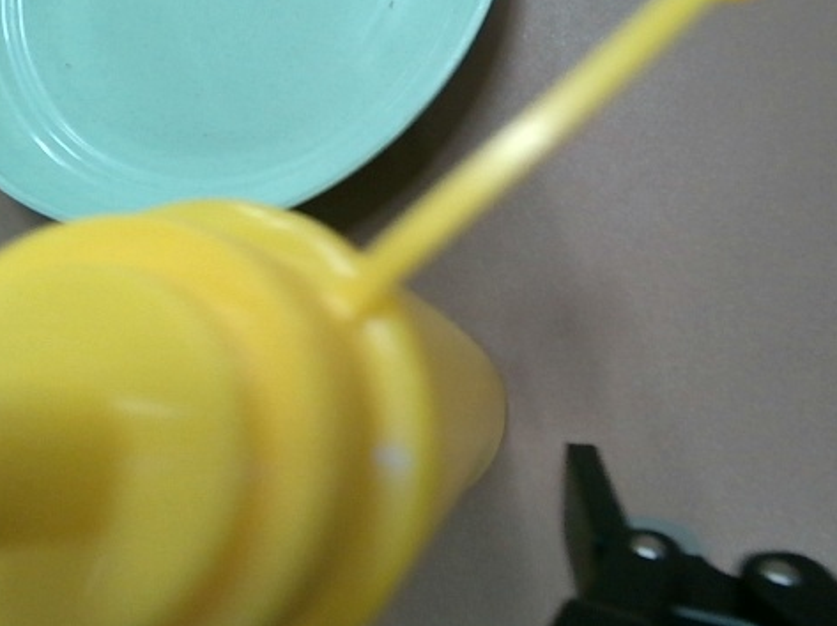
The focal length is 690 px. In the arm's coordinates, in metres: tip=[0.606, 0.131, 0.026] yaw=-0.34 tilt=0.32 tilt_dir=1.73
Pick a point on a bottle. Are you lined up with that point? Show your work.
Bottle: pixel (161, 416)
Where the gripper would land: (443, 453)
Error right in the picture ≈ 0.003 m
Error up in the picture ≈ 0.025 m
Picture right, in the arm's axes = (cos(yaw), sin(yaw)) = (cos(-0.34), sin(-0.34)) = (0.943, -0.333)
Picture up, in the arm's axes = (-sin(yaw), cos(yaw)) = (0.333, 0.943)
Move = error right × picture right + error up × picture up = 0.003 × (0.943, -0.333) + 0.025 × (0.333, 0.943) = (0.011, 0.023) m
New position = tip + move = (0.606, 0.131) + (0.011, 0.023) = (0.617, 0.154) m
Distance to move = √(0.011² + 0.023²) = 0.025 m
Lined up (within 0.02 m)? 0.025 ≥ 0.02, so no
